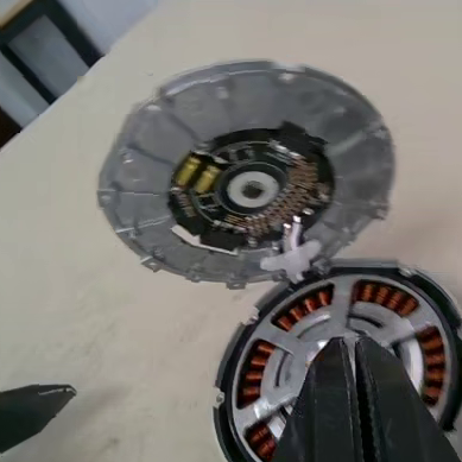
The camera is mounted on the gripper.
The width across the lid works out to 8.7 cm.
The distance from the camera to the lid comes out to 12.8 cm.
